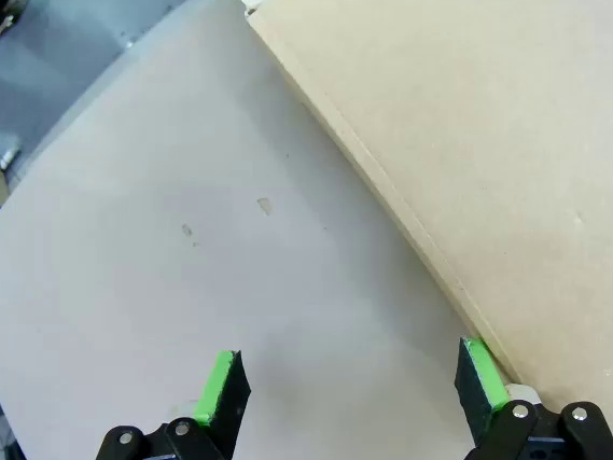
Input: Estimate the camera's range to the point at (87, 11).
A. 186.3 centimeters
B. 131.5 centimeters
Output: B
Input: Pick the farther one: the point at (56, 196) or the point at (539, 301).
A. the point at (56, 196)
B. the point at (539, 301)
Output: A
Input: what is distance of the point at (319, 315) to the camera
A. 11.0 centimeters
B. 2.3 centimeters
C. 5.1 centimeters
D. 23.7 centimeters
Output: D
Input: Depth estimate for the point at (349, 199), please.
A. 6.5 centimeters
B. 12.6 centimeters
C. 24.3 centimeters
Output: C
Input: Need the camera-distance difference: the point at (201, 47) minus the point at (534, 207).
A. 10.6 centimeters
B. 17.3 centimeters
Output: B
Input: Compute the norm of the vector from the point at (319, 315) to the point at (87, 11).
A. 512.8 centimeters
B. 175.5 centimeters
C. 250.9 centimeters
D. 358.7 centimeters
Output: B
Input: I need the actual distance from the point at (539, 301) to the point at (349, 199), not the on-screen one.
A. 10.2 centimeters
B. 14.5 centimeters
Output: B
